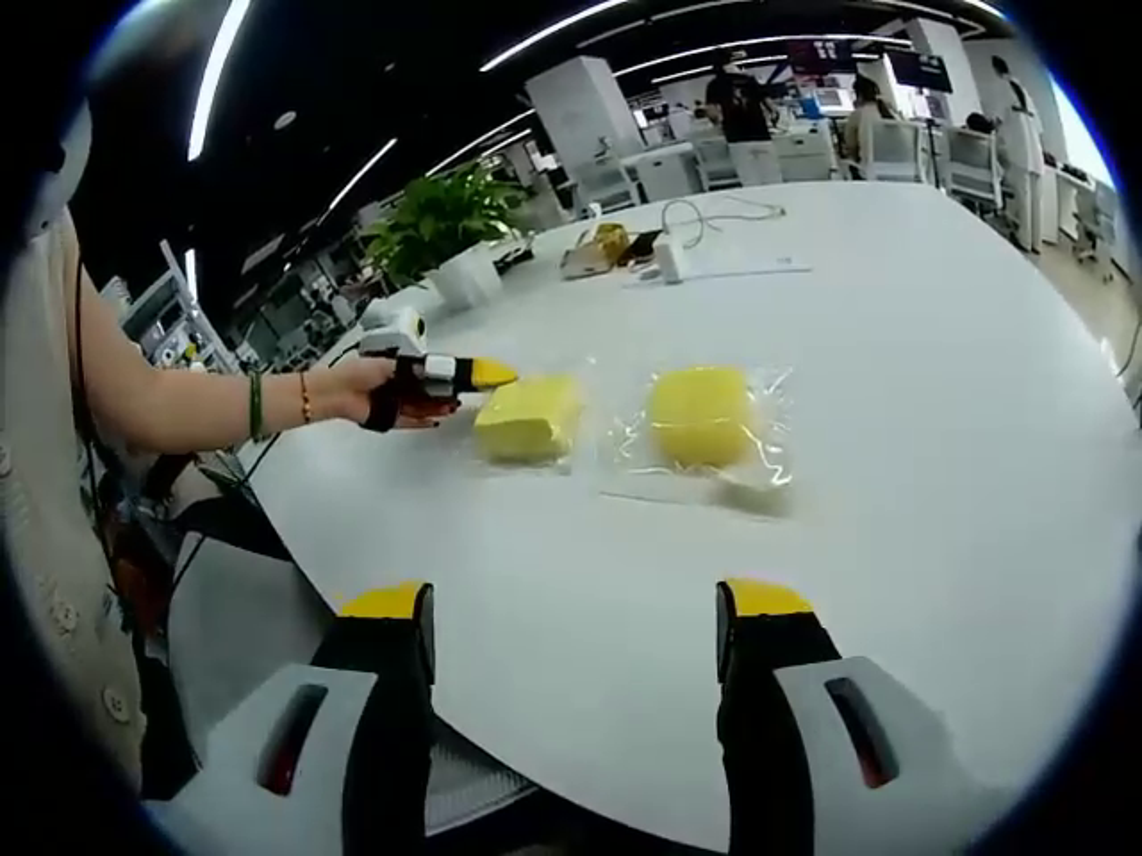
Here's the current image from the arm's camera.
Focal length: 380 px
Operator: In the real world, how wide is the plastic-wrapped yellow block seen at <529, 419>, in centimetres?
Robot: around 9.7 cm
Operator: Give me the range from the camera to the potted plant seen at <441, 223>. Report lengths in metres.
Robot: around 0.657 m
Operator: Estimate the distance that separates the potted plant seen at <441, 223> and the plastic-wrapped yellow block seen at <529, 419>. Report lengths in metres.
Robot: around 0.572 m
